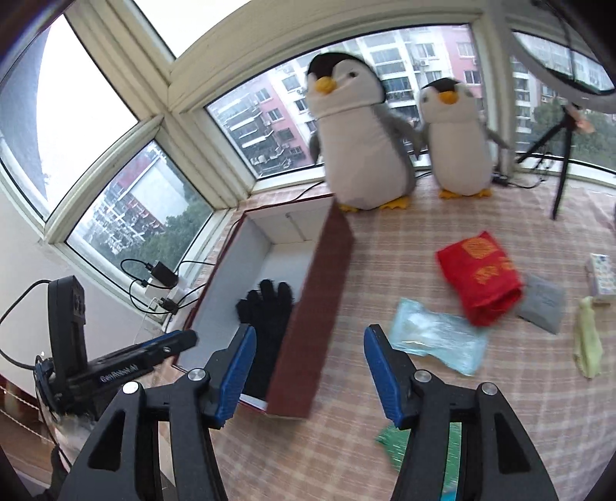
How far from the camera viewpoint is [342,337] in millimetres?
323

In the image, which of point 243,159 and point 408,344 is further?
point 243,159

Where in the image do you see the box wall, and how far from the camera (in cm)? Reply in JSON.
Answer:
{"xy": [316, 308], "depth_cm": 29.0}

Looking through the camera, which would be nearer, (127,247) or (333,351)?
(333,351)

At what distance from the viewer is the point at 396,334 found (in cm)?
27.9

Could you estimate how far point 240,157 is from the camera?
0.617 meters

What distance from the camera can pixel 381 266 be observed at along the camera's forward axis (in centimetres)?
36.1

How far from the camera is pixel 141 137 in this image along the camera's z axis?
15.89 inches

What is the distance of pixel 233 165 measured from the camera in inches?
23.89

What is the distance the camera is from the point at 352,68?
26.3 centimetres

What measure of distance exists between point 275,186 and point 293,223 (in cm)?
25.8

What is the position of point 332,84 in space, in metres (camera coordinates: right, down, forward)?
(0.034, -0.272, 0.276)

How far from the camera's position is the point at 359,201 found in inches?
16.59

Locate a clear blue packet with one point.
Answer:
(435, 339)

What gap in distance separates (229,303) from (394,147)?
38.8 centimetres

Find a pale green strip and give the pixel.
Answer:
(587, 342)

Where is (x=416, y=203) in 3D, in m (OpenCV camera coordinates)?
(0.200, -0.119, 0.400)

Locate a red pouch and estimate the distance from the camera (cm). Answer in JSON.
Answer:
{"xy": [481, 273], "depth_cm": 23.4}

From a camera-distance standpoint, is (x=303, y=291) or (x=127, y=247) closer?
(x=303, y=291)

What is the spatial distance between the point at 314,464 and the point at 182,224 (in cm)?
63.7

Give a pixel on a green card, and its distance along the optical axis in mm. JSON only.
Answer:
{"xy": [392, 442], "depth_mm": 198}

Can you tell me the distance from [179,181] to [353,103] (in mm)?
513
